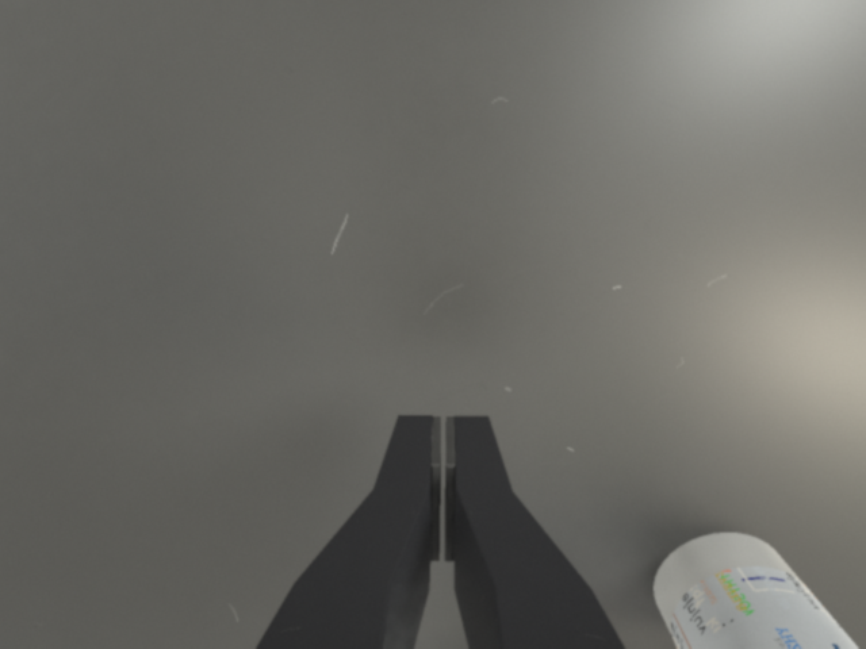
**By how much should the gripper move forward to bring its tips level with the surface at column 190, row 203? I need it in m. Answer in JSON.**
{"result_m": 0.054}

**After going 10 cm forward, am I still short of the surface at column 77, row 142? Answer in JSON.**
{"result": false}

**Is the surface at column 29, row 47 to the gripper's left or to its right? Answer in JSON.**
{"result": "left"}

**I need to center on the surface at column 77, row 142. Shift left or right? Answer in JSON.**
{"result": "left"}

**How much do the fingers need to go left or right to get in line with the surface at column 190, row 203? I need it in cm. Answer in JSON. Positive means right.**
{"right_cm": -7.4}

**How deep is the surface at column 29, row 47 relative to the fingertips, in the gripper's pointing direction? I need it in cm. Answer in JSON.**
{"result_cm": 5.7}

